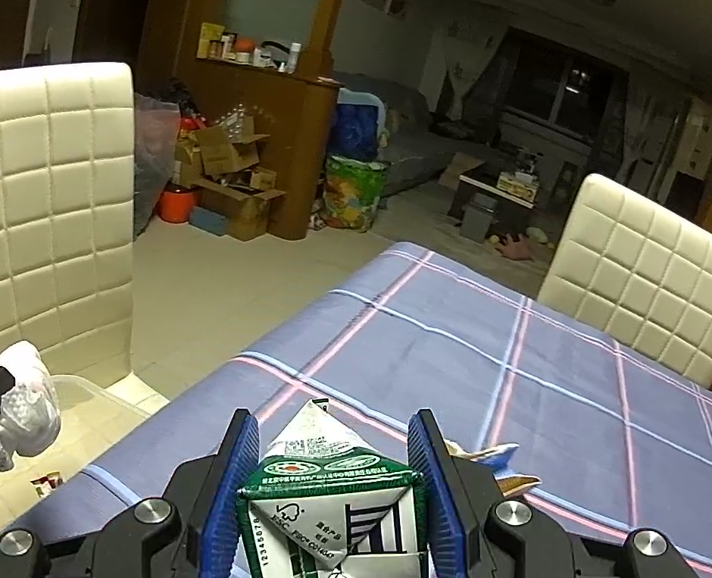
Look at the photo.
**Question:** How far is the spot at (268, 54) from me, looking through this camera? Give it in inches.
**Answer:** roughly 93.2 inches

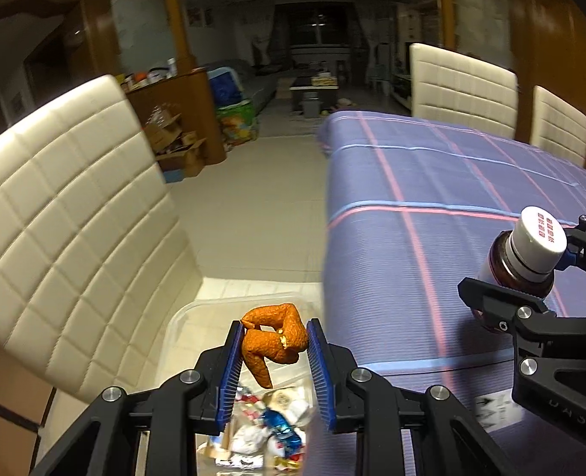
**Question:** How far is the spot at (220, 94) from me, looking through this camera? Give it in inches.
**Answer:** roughly 90.0 inches

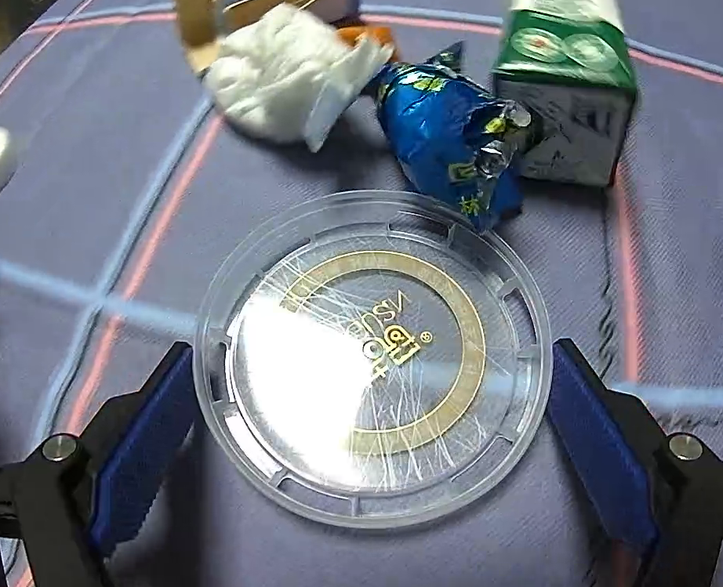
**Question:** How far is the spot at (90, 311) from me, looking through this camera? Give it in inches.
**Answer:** roughly 5.4 inches

